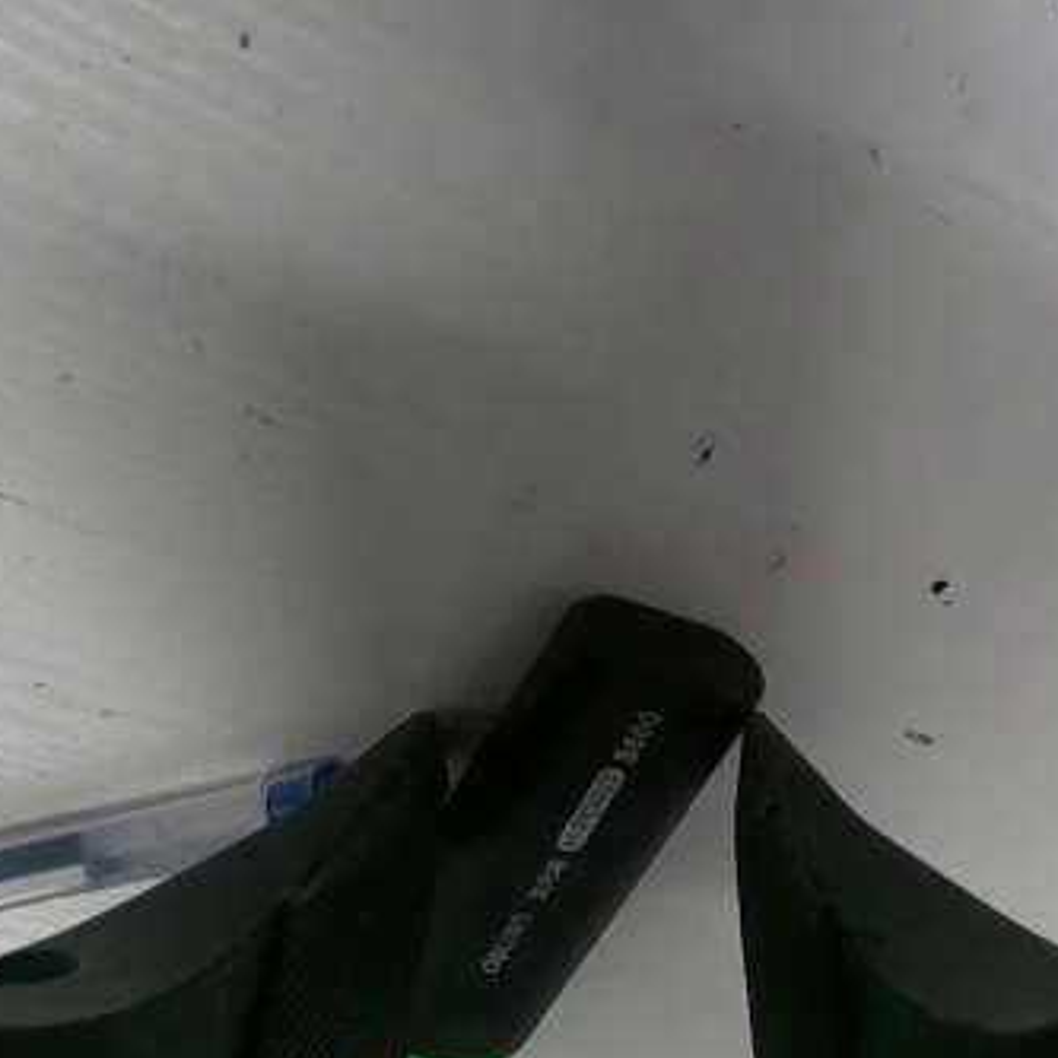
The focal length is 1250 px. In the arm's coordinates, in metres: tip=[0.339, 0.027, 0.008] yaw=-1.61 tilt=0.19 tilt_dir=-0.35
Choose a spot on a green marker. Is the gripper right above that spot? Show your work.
Green marker: pixel (633, 700)
Where the gripper would land: (586, 738)
Gap right in the image ≈ 0.004 m
Gap up in the image ≈ 0.015 m
Image right, in the arm's axes = (cos(yaw), sin(yaw)) = (cos(-1.61), sin(-1.61)) = (-0.039, -0.999)
Image up, in the arm's axes = (-sin(yaw), cos(yaw)) = (0.999, -0.039)
Move = gap right · image right + gap up · image up = 0.004 · (-0.039, -0.999) + 0.015 · (0.999, -0.039) = (0.015, -0.005) m
New position = tip + move = (0.339, 0.027) + (0.015, -0.005) = (0.354, 0.022) m
Distance to move = √(0.015² + (-0.005)²) = 0.016 m
Lined up (within 0.02 m)? 0.016 < 0.02, so yes
